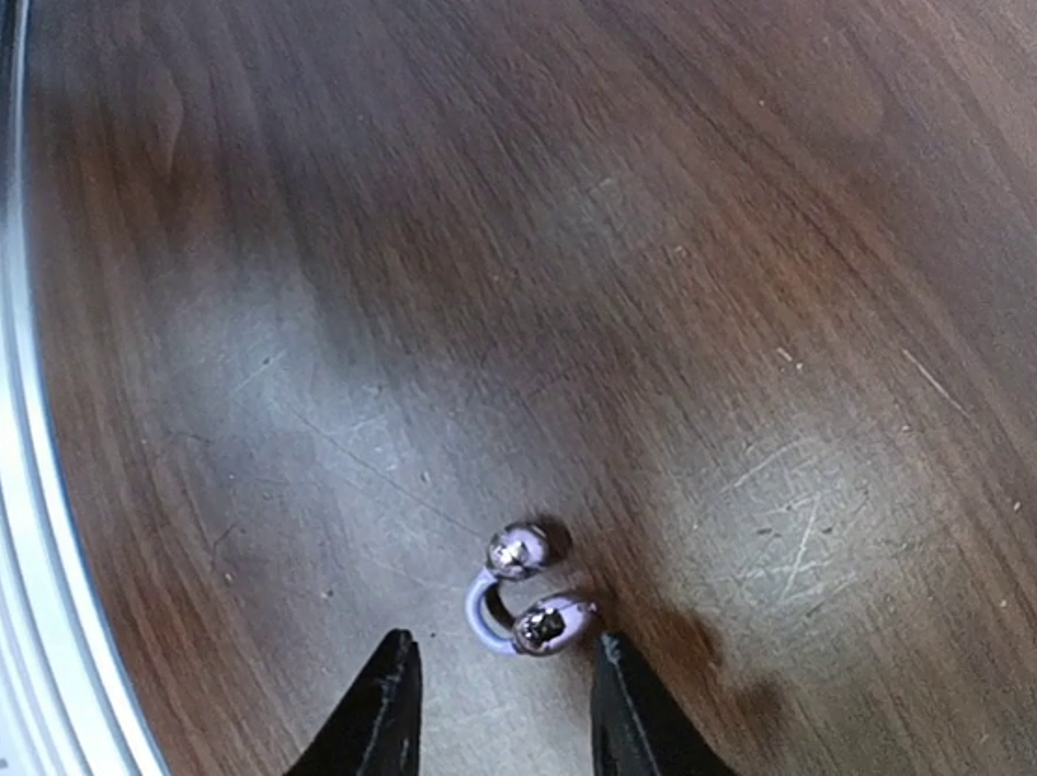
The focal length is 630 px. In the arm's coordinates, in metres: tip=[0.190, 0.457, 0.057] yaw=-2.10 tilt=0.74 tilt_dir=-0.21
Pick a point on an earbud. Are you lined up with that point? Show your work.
Earbud: pixel (557, 618)
Where the gripper would land if it went straight down: (550, 625)
Offset right in the image ~ 0.001 m
Offset up in the image ~ 0.002 m
Image right, in the arm's axes = (cos(yaw), sin(yaw)) = (cos(-2.10), sin(-2.10)) = (-0.505, -0.863)
Image up, in the arm's axes = (-sin(yaw), cos(yaw)) = (0.863, -0.505)
Move = offset right * image right + offset up * image up = 0.001 * (-0.505, -0.863) + 0.002 * (0.863, -0.505) = (0.001, -0.002) m
Goal = tip + move = (0.190, 0.457) + (0.001, -0.002) = (0.191, 0.455) m
Distance to move = sqrt(0.001**2 + (-0.002)**2) = 0.002 m
Lined up (within 0.02 m)? 0.002 < 0.02, so yes
